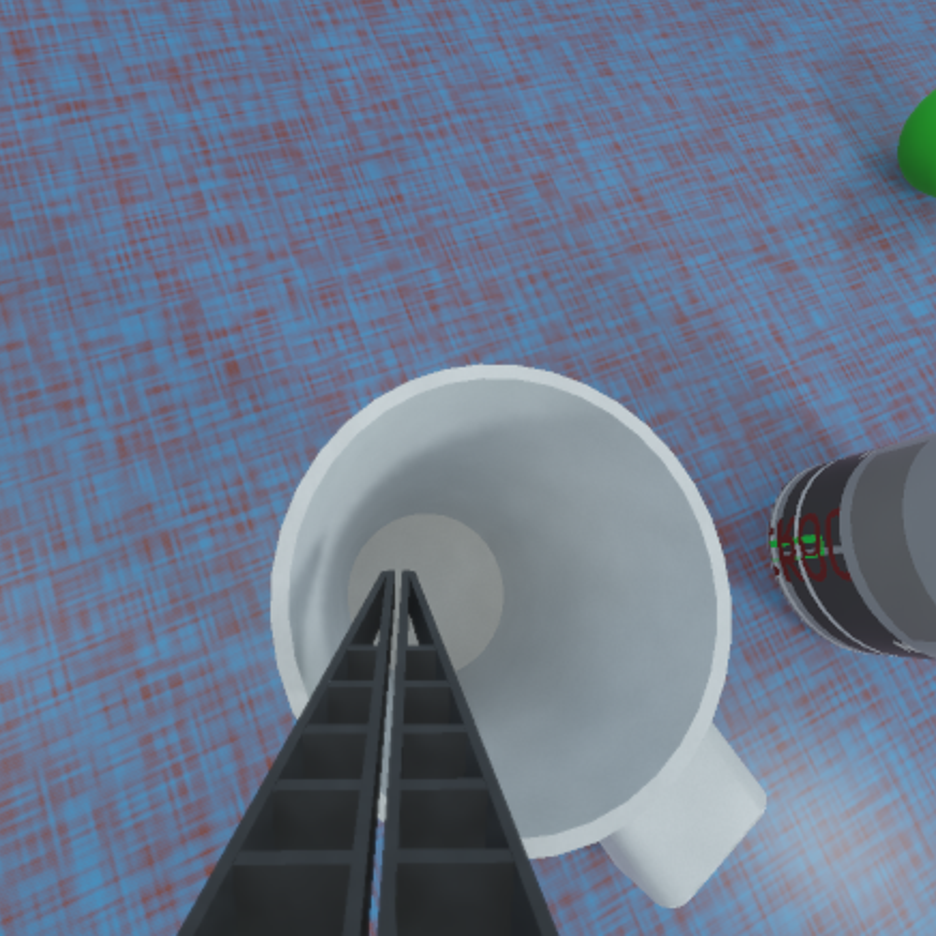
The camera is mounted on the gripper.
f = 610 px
Would you say the cup is less than 20 centimeters from the gripper's fingertips?
yep
